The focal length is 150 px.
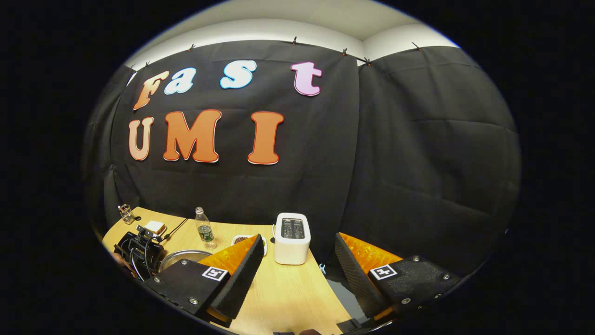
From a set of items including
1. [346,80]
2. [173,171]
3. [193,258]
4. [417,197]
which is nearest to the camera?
[193,258]

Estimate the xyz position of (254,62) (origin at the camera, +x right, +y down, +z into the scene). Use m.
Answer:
(-0.248, -0.689, 0.593)

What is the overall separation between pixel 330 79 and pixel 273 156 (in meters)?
0.61

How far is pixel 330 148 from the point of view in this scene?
755 mm

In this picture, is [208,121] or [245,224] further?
[245,224]

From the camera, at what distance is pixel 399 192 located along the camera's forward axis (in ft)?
1.80

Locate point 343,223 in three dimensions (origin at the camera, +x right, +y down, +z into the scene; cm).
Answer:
(27.2, 35.7, 81.4)

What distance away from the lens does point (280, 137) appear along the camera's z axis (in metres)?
0.71

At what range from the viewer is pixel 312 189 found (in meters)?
0.78

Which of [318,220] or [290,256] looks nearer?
[290,256]

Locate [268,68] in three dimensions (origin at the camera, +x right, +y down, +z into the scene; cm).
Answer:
(-15.9, -63.1, 61.6)

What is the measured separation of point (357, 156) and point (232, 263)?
2.763ft

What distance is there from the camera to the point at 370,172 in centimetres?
71.2

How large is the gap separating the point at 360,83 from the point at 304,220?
1018mm

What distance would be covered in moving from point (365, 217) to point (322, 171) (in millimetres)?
360

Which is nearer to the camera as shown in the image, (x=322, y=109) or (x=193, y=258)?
(x=193, y=258)

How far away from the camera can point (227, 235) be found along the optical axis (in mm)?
561

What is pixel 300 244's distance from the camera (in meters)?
0.39

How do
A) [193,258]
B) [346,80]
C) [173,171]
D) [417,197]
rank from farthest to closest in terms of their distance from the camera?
1. [346,80]
2. [173,171]
3. [417,197]
4. [193,258]

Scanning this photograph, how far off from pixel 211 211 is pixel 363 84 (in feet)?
4.24

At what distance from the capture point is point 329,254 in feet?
2.95

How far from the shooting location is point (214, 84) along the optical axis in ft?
1.86

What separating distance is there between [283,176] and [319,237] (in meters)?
0.51
